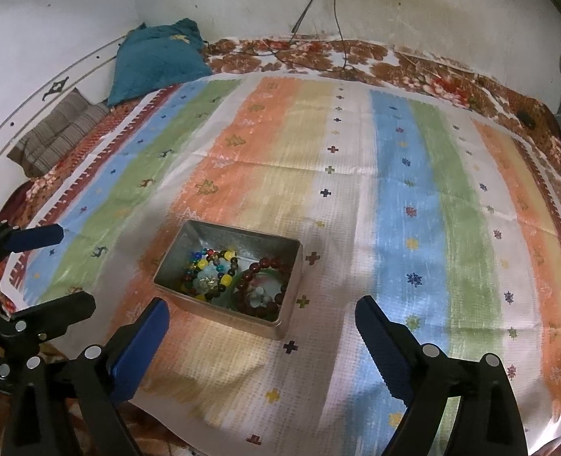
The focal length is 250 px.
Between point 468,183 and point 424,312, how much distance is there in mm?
300

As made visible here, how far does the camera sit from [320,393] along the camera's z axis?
0.665 feet

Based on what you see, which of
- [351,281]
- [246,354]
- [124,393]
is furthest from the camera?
[351,281]

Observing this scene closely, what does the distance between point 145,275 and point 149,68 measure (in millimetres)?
774

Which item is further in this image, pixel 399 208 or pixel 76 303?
pixel 399 208

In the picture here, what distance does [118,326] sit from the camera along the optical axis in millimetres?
250

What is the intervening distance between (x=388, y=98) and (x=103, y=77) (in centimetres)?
111.0

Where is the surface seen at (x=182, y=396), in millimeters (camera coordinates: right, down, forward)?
(-98, 173, 195)

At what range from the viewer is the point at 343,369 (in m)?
0.219

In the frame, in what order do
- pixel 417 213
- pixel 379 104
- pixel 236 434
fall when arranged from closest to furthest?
pixel 236 434 → pixel 417 213 → pixel 379 104

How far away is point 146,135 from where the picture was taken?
20.90 inches

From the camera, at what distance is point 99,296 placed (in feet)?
0.901

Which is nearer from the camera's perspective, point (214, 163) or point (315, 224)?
point (315, 224)

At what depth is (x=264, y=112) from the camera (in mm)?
527

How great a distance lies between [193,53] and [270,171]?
0.702 meters

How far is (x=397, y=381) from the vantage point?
6.8cm

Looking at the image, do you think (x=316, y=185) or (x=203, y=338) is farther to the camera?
(x=316, y=185)

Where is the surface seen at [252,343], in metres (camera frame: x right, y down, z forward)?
(-0.030, 0.127, 0.249)

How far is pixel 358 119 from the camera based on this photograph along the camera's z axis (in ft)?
1.636

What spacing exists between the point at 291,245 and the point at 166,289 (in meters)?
0.137

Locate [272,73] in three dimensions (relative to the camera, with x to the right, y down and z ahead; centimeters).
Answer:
(-2.0, -49.6, 68.0)

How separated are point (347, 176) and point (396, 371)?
35.4cm

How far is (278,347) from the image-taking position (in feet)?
0.802
